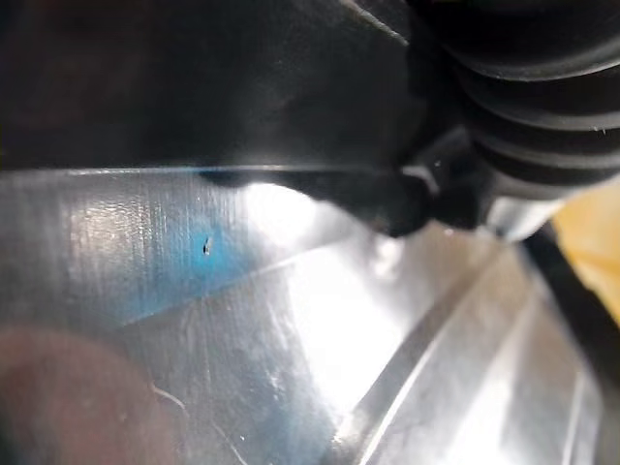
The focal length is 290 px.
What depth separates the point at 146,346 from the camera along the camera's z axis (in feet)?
0.224

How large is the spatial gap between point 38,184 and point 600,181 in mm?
131

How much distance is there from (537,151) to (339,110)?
0.164 feet

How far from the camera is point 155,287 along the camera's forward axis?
7.3 centimetres

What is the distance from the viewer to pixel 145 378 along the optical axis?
6.6 cm

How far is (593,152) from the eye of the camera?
6.7 cm

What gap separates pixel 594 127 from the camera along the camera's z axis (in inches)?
2.37

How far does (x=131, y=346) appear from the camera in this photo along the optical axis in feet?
0.218

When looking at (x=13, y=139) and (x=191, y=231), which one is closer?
(x=13, y=139)

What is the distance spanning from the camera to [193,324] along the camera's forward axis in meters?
0.077

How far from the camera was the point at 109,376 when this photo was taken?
0.062m

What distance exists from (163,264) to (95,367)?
0.025 meters

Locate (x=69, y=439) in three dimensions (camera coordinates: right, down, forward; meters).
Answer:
(-0.047, 0.038, 0.055)

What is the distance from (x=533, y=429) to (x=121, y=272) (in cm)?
17.4

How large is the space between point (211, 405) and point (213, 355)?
0.46 inches

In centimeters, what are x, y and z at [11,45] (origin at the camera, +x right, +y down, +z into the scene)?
(-4.6, -2.9, 4.2)

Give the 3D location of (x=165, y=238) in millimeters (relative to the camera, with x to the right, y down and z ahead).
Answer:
(-39, -1, 76)

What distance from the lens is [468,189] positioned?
11.6 cm

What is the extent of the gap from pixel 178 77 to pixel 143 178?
0.093 ft

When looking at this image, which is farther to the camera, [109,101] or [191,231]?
[191,231]
